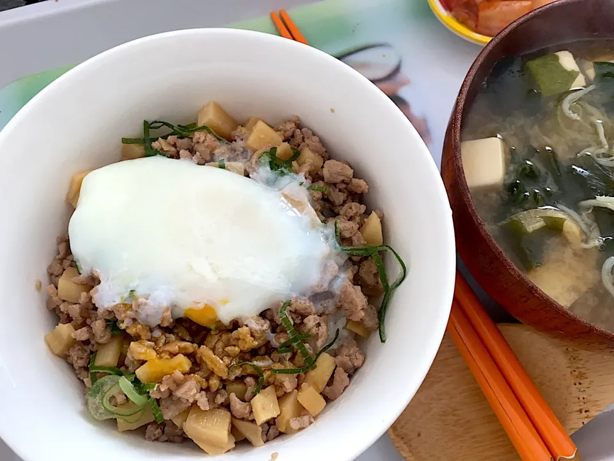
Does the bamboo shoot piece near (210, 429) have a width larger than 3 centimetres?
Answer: Nope.
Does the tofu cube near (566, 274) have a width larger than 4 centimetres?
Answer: Nope.
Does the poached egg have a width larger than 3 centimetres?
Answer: Yep.
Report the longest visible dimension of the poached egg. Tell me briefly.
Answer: Somewhere around 8.9 centimetres.
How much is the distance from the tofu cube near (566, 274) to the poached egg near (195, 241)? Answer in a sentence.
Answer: It's about 14.1 centimetres.
